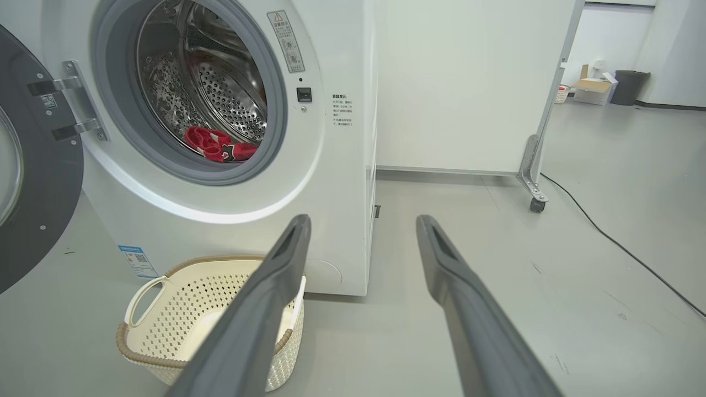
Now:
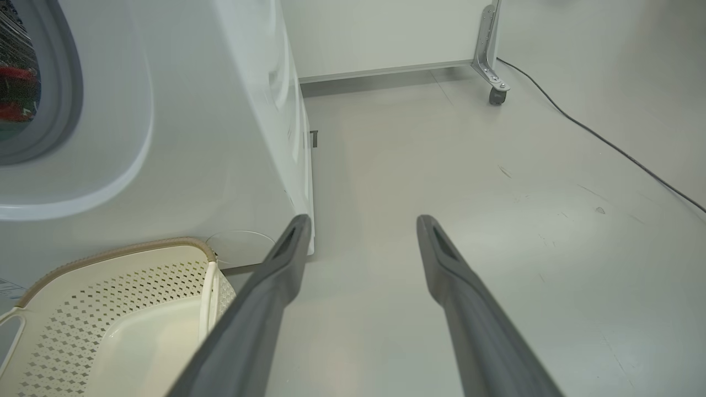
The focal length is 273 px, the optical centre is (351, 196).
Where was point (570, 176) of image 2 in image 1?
[597, 282]
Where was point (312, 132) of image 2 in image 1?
[376, 206]
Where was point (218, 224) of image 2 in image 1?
[310, 252]
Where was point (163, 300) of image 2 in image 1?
hidden
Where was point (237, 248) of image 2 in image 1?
[314, 275]
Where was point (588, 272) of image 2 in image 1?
[603, 365]
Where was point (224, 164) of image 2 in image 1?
[333, 211]
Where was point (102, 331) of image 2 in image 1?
[198, 315]
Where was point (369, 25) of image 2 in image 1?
[434, 136]
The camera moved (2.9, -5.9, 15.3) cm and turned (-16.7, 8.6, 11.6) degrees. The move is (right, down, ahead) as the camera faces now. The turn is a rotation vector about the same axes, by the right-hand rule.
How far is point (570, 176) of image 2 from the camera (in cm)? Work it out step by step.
In image 1: (597, 282)
Lens distortion: too large to triangulate
Depth: about 56.3 cm
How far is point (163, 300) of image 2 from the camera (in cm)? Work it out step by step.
In image 1: hidden, so can't triangulate
Depth: about 42.8 cm
